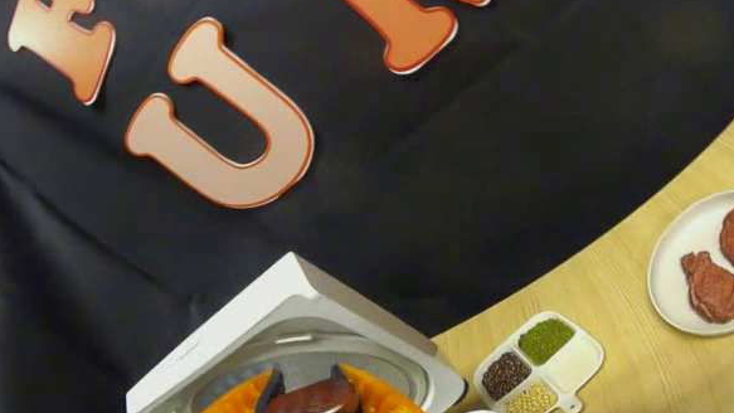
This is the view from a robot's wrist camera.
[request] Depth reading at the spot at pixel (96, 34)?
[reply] 513 millimetres.
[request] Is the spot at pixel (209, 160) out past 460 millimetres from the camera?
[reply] Yes.
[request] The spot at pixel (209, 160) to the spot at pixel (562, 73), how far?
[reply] 582 millimetres.
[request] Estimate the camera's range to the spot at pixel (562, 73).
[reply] 504 millimetres.
